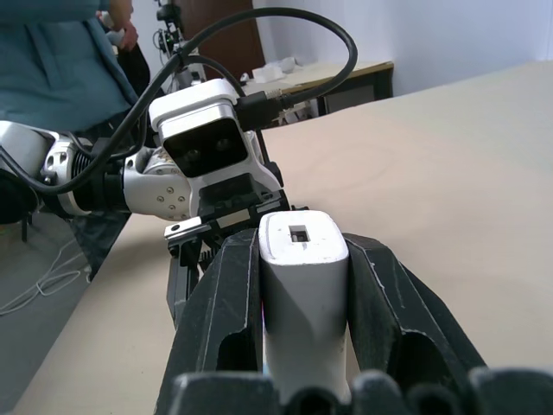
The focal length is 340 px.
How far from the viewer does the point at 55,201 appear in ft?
0.974

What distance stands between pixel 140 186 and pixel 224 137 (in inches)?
5.67

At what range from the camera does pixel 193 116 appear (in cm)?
17.1

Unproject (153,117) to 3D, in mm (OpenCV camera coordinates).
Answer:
(-60, -45, 171)

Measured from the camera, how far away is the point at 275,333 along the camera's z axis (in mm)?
85

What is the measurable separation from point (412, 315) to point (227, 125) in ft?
0.446

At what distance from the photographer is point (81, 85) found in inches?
36.31

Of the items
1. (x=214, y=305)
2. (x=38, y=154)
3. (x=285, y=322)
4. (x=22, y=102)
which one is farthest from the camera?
(x=22, y=102)

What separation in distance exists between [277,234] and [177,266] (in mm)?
115

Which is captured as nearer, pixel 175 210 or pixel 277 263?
pixel 277 263

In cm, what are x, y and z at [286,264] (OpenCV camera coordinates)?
(0.3, 1.3, 7.7)

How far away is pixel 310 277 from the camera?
0.078 metres

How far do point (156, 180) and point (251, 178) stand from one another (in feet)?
0.406

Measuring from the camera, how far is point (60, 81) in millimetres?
885

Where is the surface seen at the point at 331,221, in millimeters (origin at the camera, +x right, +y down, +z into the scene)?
(16, 4, 93)

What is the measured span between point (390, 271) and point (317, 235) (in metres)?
0.022

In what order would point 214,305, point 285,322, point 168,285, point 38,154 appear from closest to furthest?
point 214,305, point 285,322, point 168,285, point 38,154

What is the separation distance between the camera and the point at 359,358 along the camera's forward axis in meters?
0.075

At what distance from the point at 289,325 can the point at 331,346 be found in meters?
0.013

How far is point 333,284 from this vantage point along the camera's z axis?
0.079 m

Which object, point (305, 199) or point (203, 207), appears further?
point (305, 199)

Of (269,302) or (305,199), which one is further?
(305,199)

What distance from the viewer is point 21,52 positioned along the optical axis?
82.4cm
